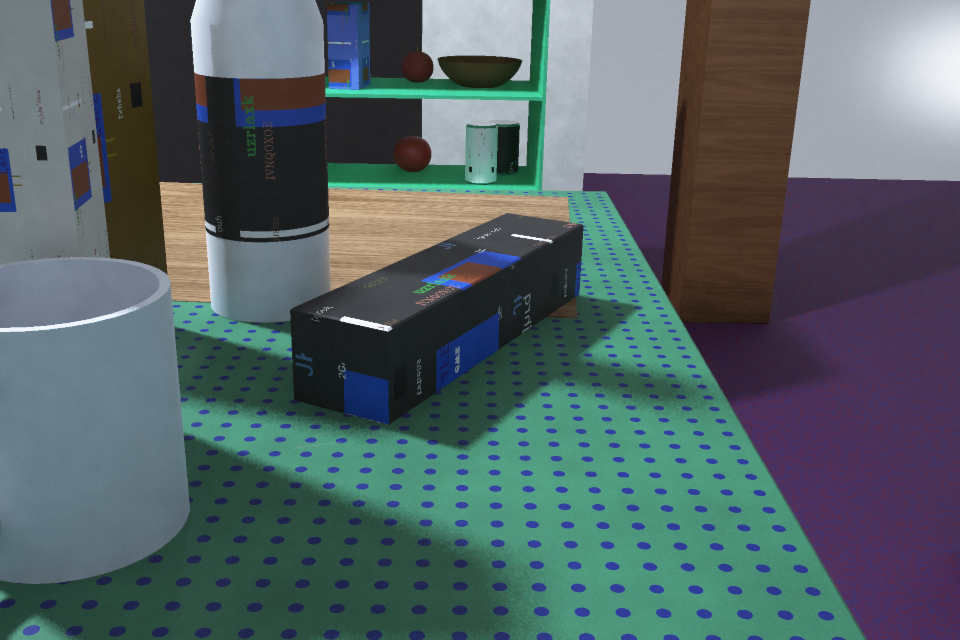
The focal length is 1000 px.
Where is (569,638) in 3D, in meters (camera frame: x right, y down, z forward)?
(0.024, 0.084, 0.262)

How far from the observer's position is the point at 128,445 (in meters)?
0.279

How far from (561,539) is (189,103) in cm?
413.5

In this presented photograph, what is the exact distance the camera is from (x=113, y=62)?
1.353 ft

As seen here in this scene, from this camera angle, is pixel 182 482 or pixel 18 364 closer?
pixel 18 364

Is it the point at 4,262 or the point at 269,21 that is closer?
the point at 4,262

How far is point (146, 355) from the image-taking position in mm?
278

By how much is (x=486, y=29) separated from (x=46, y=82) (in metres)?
2.406

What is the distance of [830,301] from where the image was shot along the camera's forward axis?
3.251m

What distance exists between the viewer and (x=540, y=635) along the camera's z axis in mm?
263

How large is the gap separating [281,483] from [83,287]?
0.090 metres

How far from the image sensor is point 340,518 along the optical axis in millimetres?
315

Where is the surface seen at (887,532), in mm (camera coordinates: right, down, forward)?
(786, 410, 1923)

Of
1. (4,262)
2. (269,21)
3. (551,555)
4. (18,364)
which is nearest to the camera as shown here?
(18,364)

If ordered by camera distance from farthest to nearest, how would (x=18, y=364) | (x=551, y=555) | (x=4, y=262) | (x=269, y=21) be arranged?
(x=269, y=21) → (x=4, y=262) → (x=551, y=555) → (x=18, y=364)

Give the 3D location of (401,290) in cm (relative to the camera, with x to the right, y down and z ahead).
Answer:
(-3.2, -1.2, 40.7)

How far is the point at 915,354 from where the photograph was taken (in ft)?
9.248

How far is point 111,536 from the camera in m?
0.282

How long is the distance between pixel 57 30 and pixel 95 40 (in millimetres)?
98

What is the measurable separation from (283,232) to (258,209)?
0.052 ft

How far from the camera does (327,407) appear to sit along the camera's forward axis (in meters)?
0.389

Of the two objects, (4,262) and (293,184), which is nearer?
(4,262)

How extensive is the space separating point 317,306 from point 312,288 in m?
0.104
